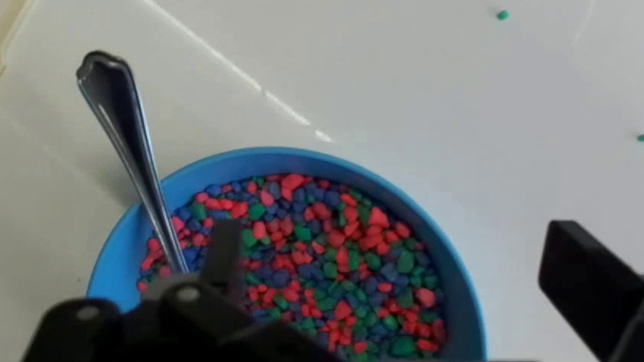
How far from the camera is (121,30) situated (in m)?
0.298

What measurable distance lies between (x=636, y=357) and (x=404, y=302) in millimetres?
162

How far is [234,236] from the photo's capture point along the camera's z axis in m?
0.144

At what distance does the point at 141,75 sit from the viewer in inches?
11.79

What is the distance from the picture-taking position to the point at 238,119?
0.296 meters

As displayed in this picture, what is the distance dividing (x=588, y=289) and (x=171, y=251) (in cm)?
16.4

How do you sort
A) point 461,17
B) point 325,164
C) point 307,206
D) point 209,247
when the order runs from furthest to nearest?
point 461,17 → point 307,206 → point 325,164 → point 209,247

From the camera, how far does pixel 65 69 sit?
0.303m

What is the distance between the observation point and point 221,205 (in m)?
0.257

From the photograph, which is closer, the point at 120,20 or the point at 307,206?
the point at 307,206

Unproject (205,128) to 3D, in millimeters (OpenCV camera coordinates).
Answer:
(-63, -29, 299)

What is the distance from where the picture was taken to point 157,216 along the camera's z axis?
230 mm

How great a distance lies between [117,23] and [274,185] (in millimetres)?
133

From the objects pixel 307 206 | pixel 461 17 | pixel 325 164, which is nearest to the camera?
pixel 325 164

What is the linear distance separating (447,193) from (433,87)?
0.054 m

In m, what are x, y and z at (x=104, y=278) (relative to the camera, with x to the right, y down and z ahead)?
(-0.098, 0.044, 0.246)

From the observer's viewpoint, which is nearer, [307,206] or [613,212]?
[307,206]

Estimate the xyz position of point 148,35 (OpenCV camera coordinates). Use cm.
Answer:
(-9.4, -7.9, 29.7)

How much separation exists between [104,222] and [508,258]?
0.219 m

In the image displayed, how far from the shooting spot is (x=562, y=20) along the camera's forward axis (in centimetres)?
27.7

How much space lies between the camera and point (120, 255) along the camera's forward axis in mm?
249

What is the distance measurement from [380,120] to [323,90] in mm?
34

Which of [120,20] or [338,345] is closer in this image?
[338,345]
